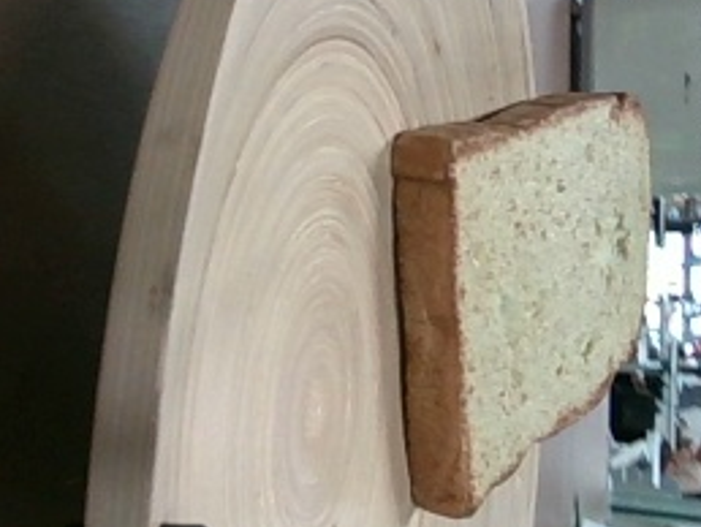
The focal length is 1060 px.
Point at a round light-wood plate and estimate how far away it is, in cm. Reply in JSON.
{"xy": [351, 6], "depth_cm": 23.8}
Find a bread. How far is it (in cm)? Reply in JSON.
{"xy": [523, 205], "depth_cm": 31.1}
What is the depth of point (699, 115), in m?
1.128
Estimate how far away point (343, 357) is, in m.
0.269
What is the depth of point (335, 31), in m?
0.235
